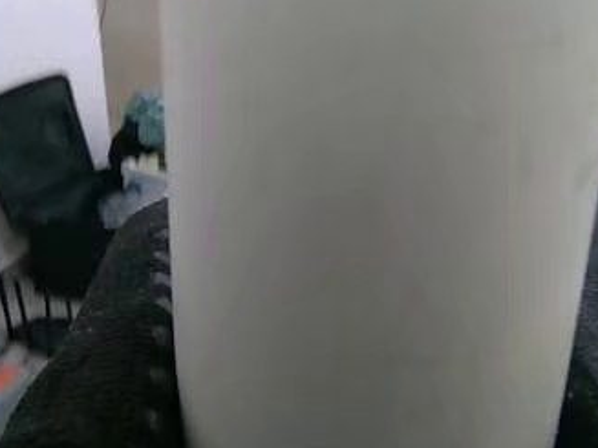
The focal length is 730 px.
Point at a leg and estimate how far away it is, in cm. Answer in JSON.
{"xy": [388, 191], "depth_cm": 5.4}
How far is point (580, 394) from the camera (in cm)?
6.3
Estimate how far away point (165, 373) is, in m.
0.06
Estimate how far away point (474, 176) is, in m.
0.06
